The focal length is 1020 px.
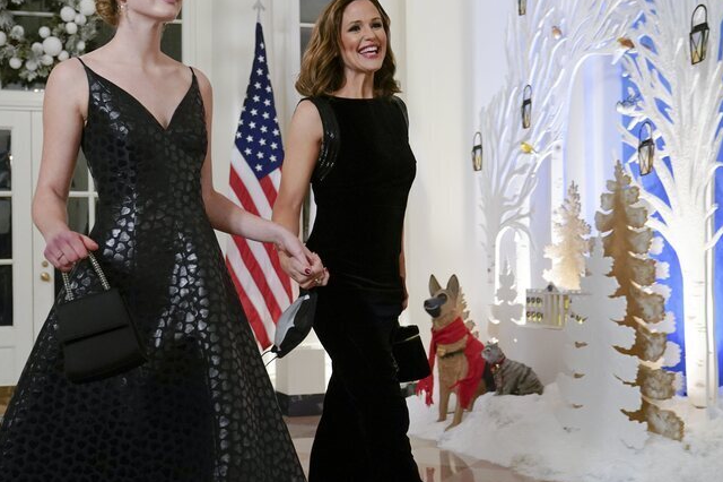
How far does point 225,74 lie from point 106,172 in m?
4.82

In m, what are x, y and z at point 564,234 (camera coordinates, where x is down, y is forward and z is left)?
(-0.03, 5.39, -1.05)

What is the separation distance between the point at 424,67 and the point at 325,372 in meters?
2.13

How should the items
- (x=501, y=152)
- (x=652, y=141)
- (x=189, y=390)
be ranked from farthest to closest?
(x=501, y=152), (x=652, y=141), (x=189, y=390)

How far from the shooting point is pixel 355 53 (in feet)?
8.37

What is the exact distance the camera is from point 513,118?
5921mm

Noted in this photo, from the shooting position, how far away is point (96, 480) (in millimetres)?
1861

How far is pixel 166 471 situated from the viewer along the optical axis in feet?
6.15

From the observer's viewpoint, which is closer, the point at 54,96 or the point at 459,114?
the point at 54,96

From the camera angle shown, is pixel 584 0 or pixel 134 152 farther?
pixel 584 0

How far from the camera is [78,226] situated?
665cm

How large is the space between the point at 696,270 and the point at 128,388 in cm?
357

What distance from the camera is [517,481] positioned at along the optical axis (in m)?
4.37

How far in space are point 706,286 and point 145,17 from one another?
3.50m

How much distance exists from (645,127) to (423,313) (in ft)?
6.97

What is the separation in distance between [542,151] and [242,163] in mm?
1841

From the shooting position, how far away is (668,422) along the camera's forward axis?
4.51 m

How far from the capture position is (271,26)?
22.5 feet

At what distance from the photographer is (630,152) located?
651 cm

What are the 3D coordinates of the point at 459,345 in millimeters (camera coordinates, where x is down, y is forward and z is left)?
(554, 5453, -516)

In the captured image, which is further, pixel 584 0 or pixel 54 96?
pixel 584 0

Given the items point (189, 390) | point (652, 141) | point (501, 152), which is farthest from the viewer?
point (501, 152)

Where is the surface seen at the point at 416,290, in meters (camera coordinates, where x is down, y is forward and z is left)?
(0.32, 6.75, -0.36)
